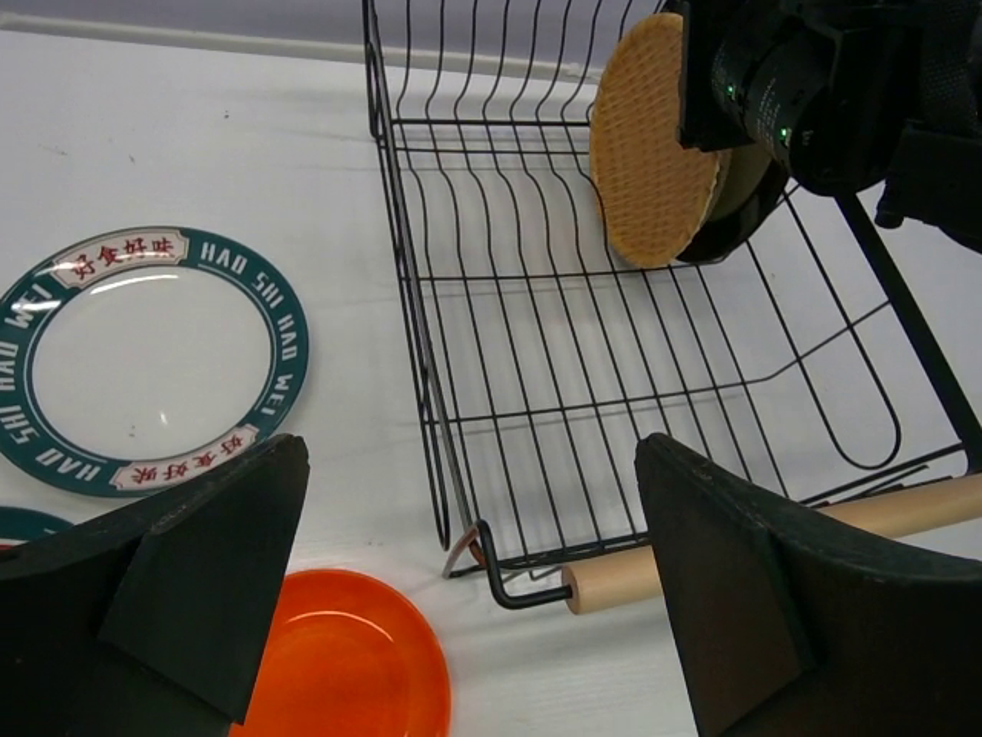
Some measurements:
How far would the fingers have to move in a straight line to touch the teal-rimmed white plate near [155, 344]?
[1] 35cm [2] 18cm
[1]

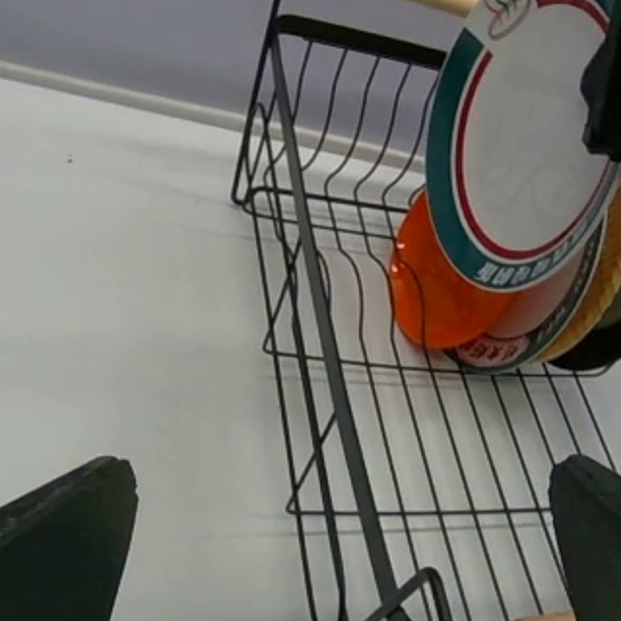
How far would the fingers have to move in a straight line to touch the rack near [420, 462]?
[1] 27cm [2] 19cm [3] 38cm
[3]

